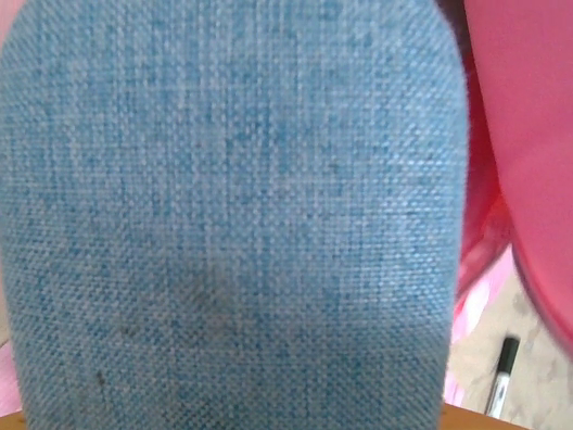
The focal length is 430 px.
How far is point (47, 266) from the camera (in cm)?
6.1
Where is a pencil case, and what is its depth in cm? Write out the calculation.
Position in the image: (228, 250)
Edge pixels: (1, 260), (458, 260)
Apparent span = 458 − 1 = 457 px
Real span ≈ 6.6 cm
Depth = focal length × real span ÷ apparent span = 430 × 6.6 ÷ 457 = 6.2 cm
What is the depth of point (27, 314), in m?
0.063
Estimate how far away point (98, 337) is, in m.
0.061
